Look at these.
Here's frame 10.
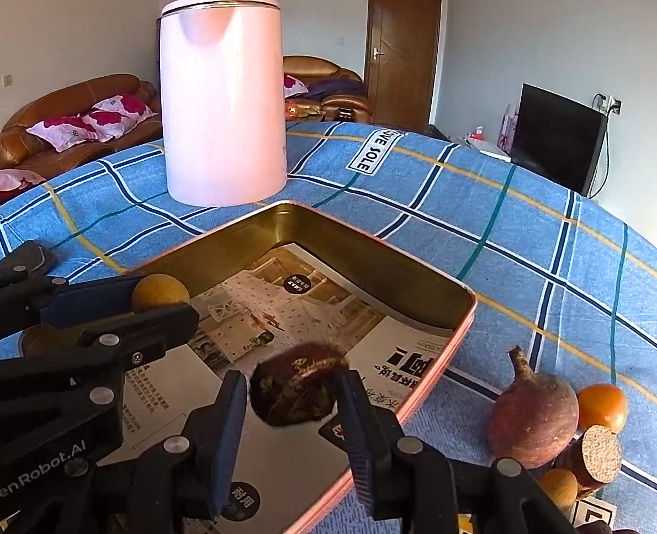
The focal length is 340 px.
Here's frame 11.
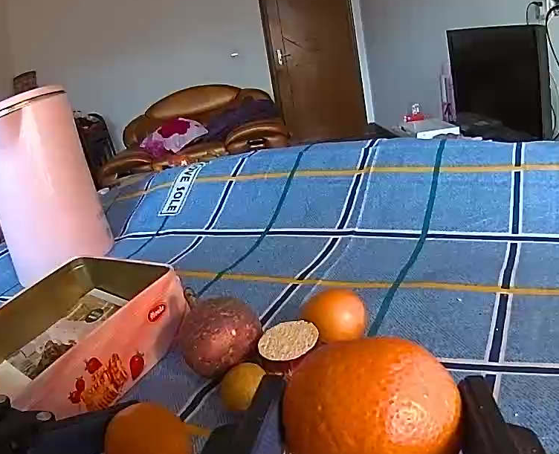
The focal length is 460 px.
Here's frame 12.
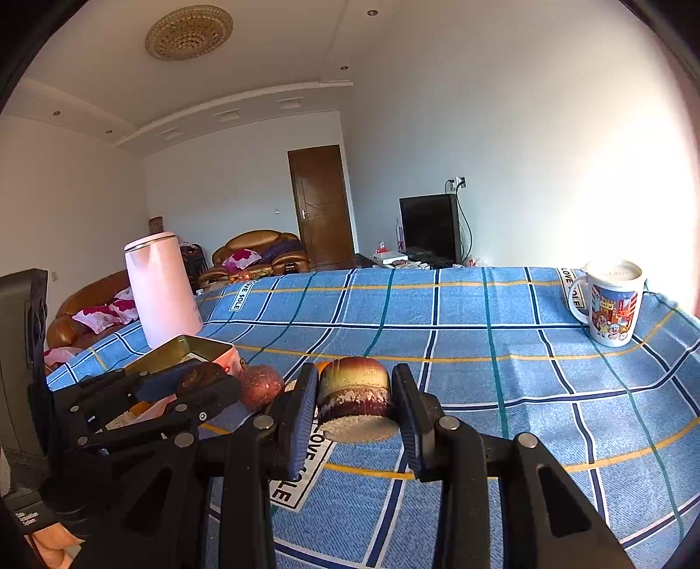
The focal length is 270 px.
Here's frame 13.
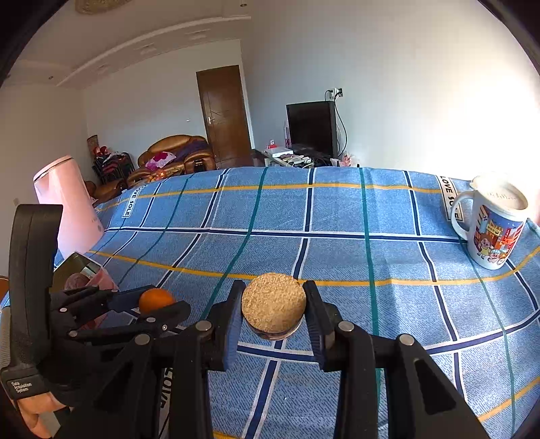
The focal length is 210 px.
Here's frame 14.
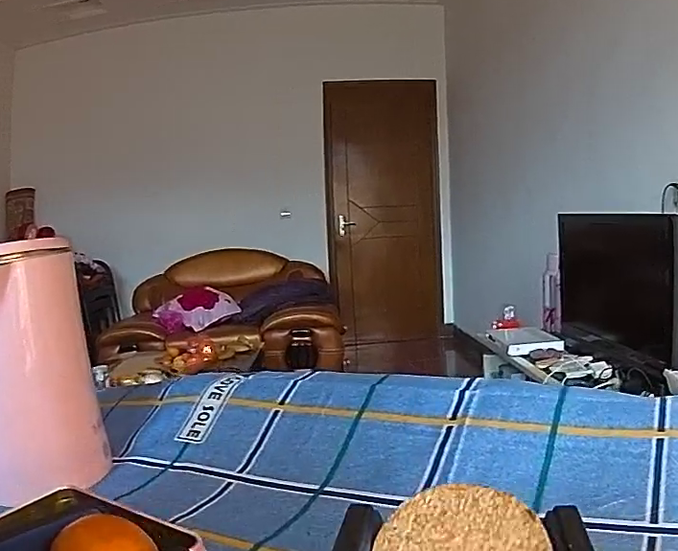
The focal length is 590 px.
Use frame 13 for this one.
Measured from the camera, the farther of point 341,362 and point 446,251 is point 446,251.
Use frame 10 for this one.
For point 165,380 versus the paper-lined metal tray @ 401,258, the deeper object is the paper-lined metal tray @ 401,258.
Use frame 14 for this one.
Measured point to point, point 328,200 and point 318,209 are 105 mm apart.
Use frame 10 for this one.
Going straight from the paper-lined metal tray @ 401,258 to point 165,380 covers 149 mm.
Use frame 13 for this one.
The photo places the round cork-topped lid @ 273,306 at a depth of 100 mm.
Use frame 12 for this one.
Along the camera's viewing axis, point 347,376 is 106 mm out.
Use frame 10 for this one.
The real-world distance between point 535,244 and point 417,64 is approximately 4318 mm.
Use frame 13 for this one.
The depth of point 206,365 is 61 mm.
